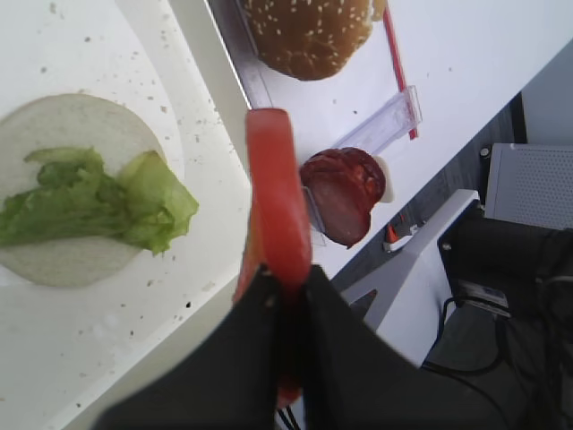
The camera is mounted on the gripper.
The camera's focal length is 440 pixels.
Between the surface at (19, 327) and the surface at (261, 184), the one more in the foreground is the surface at (261, 184).
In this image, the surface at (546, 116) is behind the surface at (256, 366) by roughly 164.9 cm.
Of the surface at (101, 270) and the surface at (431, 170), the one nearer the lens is the surface at (101, 270).
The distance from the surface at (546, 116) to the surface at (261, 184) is 192.7 cm.
